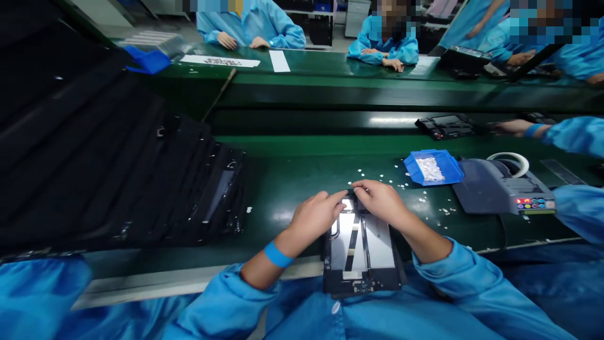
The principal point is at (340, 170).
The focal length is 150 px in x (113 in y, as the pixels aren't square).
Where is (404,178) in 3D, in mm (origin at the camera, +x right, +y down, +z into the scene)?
(201, 33, 473)

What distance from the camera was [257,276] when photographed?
23.2cm

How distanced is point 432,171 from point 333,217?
377mm

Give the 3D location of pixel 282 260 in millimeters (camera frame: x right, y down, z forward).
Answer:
(-97, 196, 245)

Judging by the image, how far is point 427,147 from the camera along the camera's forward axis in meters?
0.57

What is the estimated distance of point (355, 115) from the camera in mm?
638

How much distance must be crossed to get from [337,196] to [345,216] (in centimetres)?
7.3

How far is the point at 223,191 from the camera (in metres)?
0.29

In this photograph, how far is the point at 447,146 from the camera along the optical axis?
584 mm

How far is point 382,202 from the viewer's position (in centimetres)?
28.8

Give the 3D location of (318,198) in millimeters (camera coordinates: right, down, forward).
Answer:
(-49, 80, 325)

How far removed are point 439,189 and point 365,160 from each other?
258mm

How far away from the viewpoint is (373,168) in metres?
0.48

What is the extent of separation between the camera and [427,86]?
1005 mm

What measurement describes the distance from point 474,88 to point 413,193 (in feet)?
3.78

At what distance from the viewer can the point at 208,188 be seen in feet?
0.90
